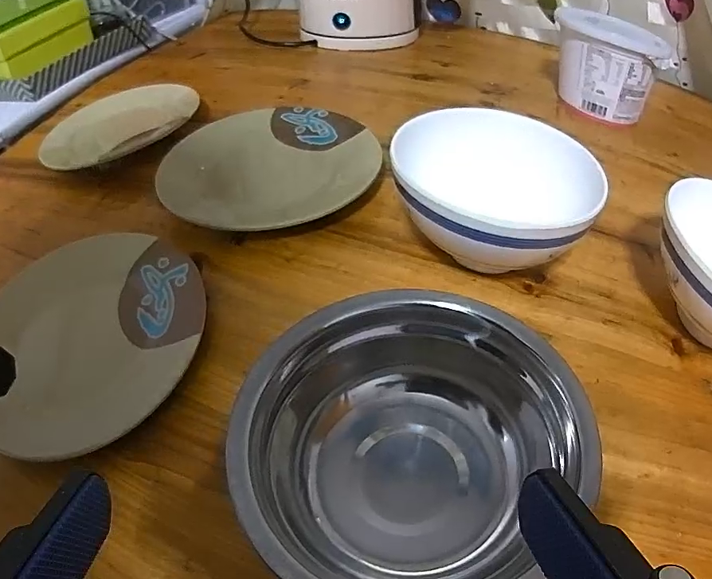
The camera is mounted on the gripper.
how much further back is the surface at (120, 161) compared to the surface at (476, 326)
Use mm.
167 mm
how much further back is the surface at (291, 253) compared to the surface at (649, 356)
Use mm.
52 mm
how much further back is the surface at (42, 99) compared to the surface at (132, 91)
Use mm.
84 mm
